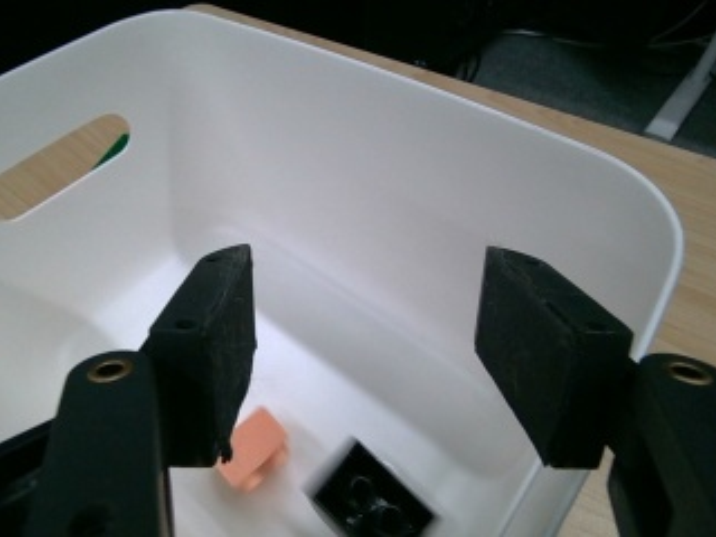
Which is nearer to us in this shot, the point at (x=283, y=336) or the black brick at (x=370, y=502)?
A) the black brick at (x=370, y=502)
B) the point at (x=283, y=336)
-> A) the black brick at (x=370, y=502)
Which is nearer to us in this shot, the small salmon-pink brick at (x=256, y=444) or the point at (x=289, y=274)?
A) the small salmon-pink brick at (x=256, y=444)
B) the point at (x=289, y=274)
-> A) the small salmon-pink brick at (x=256, y=444)
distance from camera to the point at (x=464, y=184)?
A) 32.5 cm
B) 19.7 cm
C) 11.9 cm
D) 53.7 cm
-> B) 19.7 cm
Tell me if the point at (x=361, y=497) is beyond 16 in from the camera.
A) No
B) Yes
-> A) No
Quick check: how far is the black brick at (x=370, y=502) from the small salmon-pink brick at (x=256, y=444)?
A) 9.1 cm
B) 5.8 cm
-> B) 5.8 cm
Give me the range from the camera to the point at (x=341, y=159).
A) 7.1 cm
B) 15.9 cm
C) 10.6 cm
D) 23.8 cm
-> D) 23.8 cm
